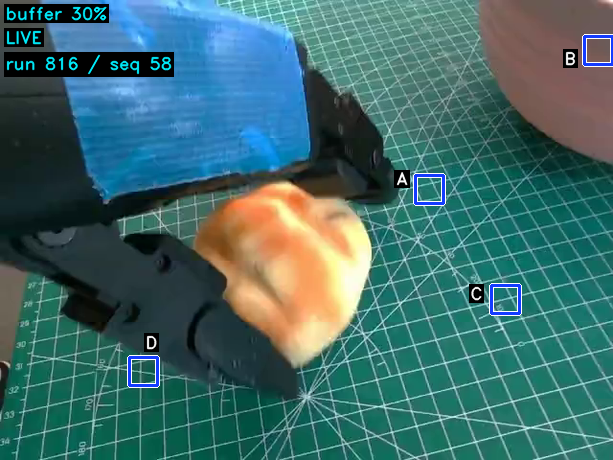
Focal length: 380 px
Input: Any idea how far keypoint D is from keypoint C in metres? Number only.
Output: 0.160
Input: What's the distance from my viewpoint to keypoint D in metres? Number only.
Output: 0.159
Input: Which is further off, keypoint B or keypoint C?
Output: keypoint C
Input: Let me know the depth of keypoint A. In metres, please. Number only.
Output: 0.195
